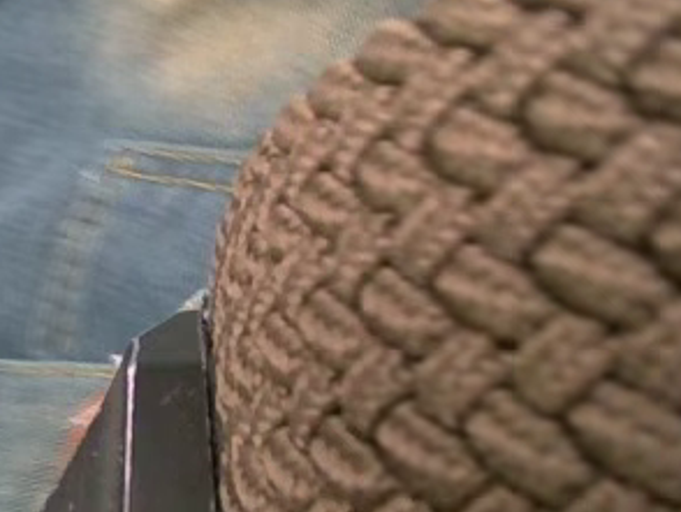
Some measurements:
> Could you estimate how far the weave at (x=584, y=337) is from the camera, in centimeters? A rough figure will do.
6 centimeters
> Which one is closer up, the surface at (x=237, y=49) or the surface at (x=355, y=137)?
The surface at (x=355, y=137)
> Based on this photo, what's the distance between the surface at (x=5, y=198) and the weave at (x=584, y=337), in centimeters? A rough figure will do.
17 centimeters
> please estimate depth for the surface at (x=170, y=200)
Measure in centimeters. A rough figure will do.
17 centimeters
